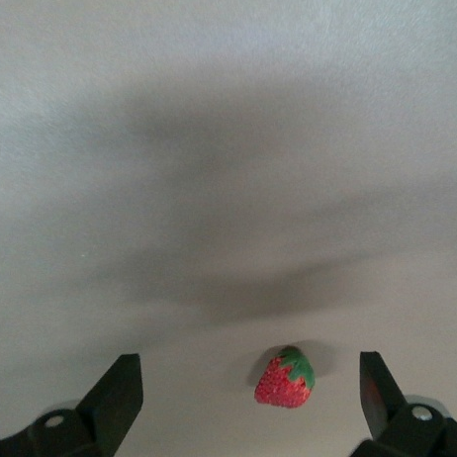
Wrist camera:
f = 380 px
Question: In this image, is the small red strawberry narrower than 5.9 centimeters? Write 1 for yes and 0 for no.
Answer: 1

